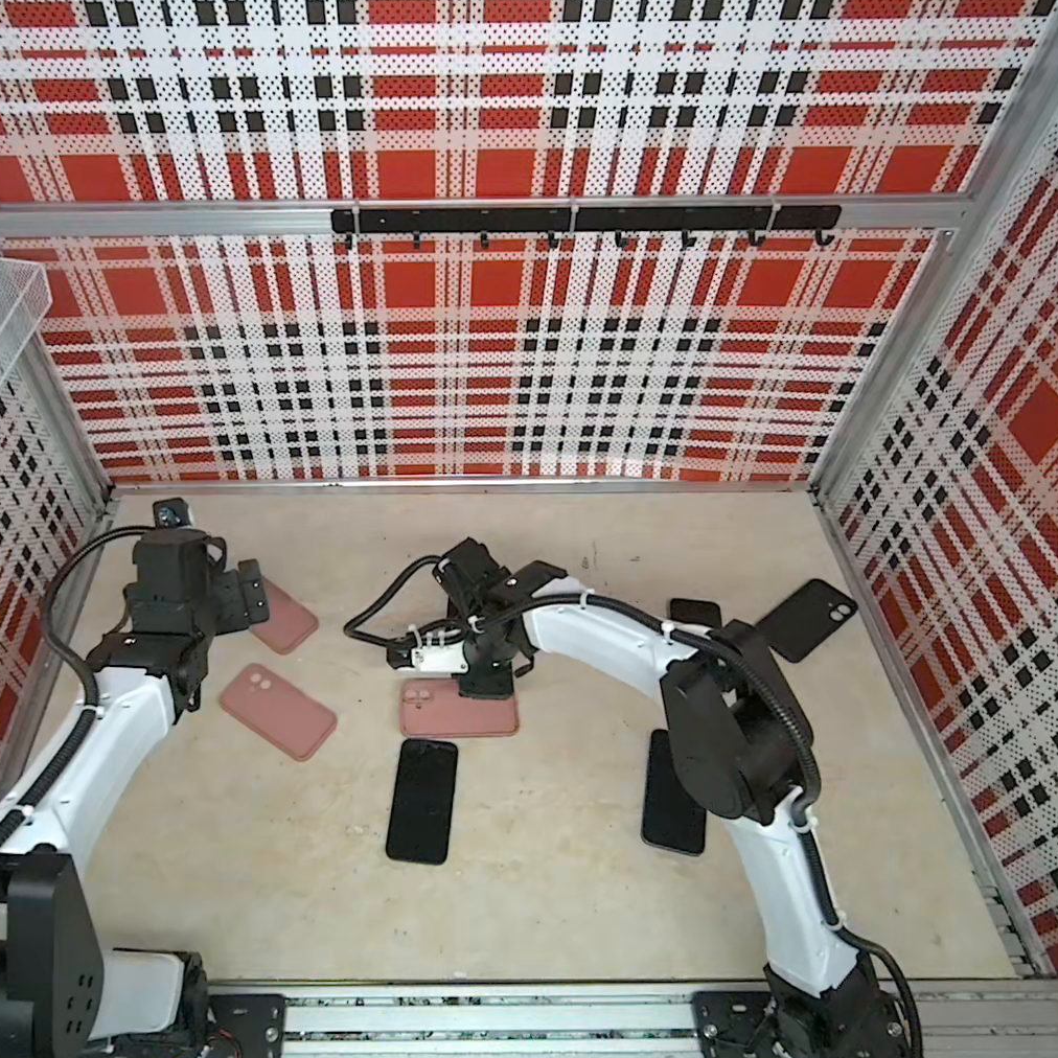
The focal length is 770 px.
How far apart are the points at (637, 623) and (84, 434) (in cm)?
92.4
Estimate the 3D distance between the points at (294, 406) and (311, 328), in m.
0.147
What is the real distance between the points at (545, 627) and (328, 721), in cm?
38.1
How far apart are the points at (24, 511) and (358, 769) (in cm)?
59.3
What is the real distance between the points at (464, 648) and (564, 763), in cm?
20.0
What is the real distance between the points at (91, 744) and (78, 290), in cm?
72.1
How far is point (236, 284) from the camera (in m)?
1.006
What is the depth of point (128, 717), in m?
0.548
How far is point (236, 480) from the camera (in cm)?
127.9
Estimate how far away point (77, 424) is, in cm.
116.2
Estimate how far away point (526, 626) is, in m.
0.724
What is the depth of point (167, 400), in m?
1.157
